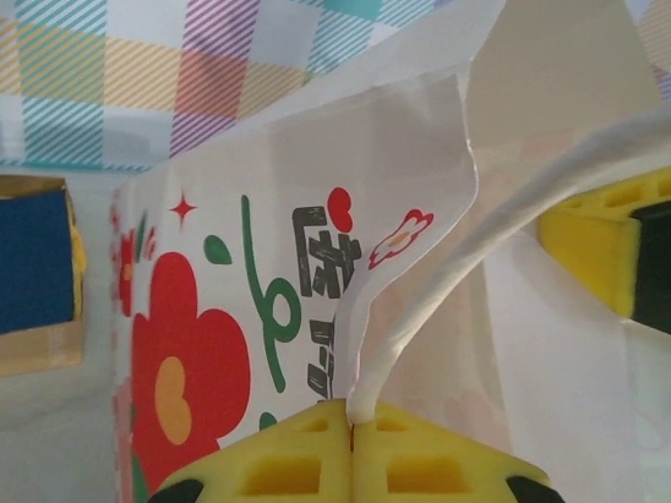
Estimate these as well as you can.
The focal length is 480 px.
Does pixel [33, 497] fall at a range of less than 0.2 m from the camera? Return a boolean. false
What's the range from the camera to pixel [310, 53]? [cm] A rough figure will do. about 69 cm
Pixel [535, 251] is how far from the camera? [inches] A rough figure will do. about 7 in
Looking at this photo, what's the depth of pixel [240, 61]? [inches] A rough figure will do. about 26 in
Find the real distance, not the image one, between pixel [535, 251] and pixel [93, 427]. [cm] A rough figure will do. about 37 cm
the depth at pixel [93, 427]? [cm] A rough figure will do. about 39 cm
